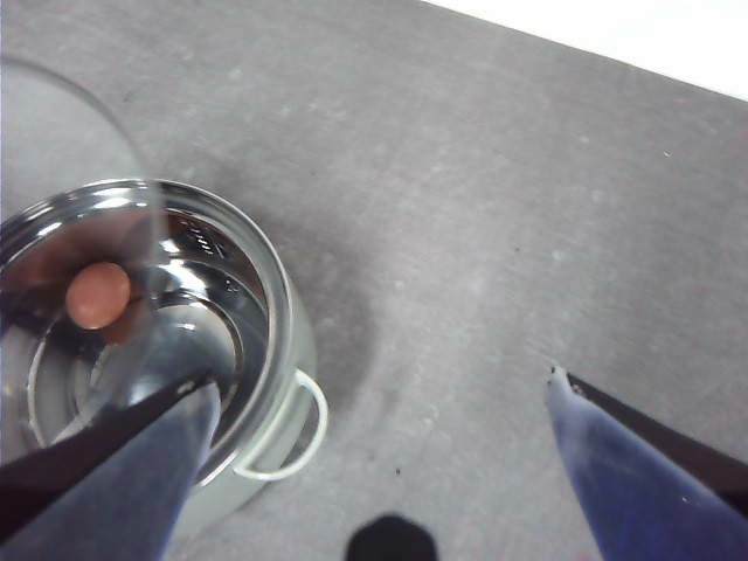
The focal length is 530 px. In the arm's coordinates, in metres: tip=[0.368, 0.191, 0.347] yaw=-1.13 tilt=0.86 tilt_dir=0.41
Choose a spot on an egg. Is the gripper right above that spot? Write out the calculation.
Egg: at (97, 293)
Going straight down, the gripper lands at: (361, 502)
Error right in the picture ≈ -0.209 m
Error up in the picture ≈ 0.138 m
Picture right, in the arm's axes = (cos(yaw), sin(yaw)) = (cos(-1.13), sin(-1.13)) = (0.427, -0.904)
Picture up, in the arm's axes = (-sin(yaw), cos(yaw)) = (0.904, 0.427)
Move = error right × picture right + error up × picture up = -0.209 × (0.427, -0.904) + 0.138 × (0.904, 0.427) = (0.036, 0.248) m
Target = tip + move = (0.368, 0.191) + (0.036, 0.248) = (0.404, 0.439) m
Distance to move = √(0.036² + 0.248²) = 0.251 m
Lined up (within 0.02 m)? 0.251 ≥ 0.02, so no
